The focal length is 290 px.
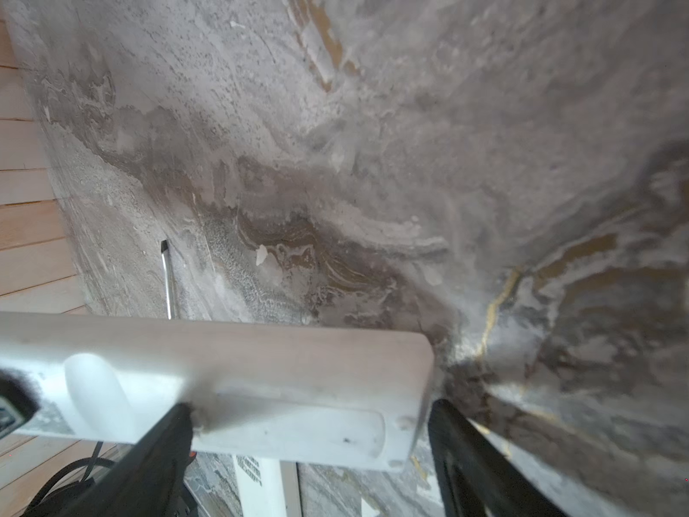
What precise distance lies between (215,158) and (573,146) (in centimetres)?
14.0

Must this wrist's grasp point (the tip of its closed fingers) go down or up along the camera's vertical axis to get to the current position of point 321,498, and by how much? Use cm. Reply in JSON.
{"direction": "down", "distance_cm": 8.2}

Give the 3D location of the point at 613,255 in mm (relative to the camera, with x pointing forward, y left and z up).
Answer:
(73, -59, 1)

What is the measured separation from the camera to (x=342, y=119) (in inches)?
3.89

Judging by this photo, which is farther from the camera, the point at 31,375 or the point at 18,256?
the point at 18,256

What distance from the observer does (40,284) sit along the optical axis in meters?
0.45

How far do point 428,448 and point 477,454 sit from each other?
0.153 ft

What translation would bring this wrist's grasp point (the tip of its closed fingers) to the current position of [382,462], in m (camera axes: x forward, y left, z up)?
(0.001, -0.025, -0.012)

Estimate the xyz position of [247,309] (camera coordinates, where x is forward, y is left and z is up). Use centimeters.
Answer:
(16.2, 5.7, -2.8)

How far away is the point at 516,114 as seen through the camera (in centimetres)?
7.4

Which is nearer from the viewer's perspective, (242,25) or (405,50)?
(405,50)

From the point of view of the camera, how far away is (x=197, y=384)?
0.273 feet

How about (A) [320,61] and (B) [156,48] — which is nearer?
(A) [320,61]

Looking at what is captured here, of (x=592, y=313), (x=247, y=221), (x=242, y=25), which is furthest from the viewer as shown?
(x=247, y=221)

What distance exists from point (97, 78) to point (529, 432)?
12.63 inches

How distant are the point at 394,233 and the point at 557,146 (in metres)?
0.04

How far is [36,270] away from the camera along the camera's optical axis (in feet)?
1.45

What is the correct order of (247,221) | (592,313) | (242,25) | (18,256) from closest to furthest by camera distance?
(592,313) → (242,25) → (247,221) → (18,256)

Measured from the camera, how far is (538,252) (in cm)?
8.0

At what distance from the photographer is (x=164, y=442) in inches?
2.79

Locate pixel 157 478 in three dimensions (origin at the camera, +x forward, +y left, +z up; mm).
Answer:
(67, 47, -52)

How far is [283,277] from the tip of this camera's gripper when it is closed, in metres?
0.06

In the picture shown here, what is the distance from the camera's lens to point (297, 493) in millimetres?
178

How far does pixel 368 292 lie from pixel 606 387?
2.60 inches

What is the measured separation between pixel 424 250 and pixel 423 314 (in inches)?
0.83

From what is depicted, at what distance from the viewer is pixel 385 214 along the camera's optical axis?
0.10 m

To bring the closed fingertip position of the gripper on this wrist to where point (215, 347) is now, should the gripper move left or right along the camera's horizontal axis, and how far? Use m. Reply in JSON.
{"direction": "left", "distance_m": 0.026}
